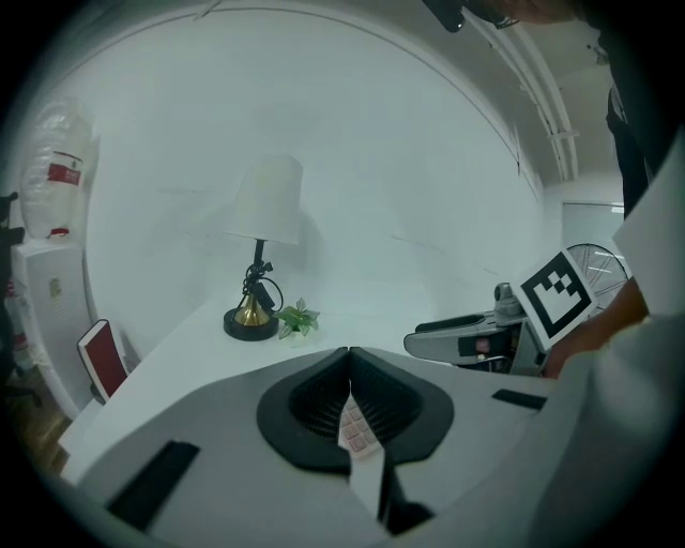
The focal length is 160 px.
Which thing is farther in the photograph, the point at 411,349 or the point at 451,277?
the point at 451,277

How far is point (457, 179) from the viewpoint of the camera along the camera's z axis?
23.47 inches

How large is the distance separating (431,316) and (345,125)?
0.83 metres

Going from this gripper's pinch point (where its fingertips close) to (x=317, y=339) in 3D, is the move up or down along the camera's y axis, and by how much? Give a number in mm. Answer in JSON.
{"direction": "down", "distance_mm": 112}

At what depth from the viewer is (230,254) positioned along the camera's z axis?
16.03 inches

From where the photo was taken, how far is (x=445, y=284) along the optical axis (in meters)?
0.66

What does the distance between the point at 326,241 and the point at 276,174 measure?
0.25 metres

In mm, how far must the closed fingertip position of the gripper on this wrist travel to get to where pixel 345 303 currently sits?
432

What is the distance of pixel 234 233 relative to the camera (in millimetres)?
253

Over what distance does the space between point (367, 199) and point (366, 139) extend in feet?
0.74

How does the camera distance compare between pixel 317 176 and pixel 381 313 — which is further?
pixel 381 313

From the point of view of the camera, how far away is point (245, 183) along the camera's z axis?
0.834ft

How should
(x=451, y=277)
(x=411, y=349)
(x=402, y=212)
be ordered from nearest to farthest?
(x=411, y=349) → (x=402, y=212) → (x=451, y=277)

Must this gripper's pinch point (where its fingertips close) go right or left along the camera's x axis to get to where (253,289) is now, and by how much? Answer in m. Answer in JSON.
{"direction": "left", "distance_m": 0.197}

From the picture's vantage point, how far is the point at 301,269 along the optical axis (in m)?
0.48

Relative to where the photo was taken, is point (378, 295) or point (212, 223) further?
point (378, 295)

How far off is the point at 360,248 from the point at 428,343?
1.336 ft

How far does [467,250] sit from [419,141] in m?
0.54

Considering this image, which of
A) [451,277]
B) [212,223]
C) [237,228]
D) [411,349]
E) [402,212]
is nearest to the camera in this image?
[411,349]

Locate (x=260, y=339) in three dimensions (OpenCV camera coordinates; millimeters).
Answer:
(-175, 144, 304)

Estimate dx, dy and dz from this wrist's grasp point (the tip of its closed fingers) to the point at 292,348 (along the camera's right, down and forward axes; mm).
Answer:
(-115, 108, 202)

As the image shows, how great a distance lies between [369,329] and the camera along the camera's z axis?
0.49 m

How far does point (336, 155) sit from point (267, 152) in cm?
21.4

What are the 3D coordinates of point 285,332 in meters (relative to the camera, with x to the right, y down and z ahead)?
(-0.111, 0.115, 0.286)

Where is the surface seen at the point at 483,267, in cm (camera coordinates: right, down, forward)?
(75.2, -2.5, 71.5)

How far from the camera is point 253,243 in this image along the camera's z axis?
42.3 centimetres

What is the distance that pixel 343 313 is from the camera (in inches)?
21.41
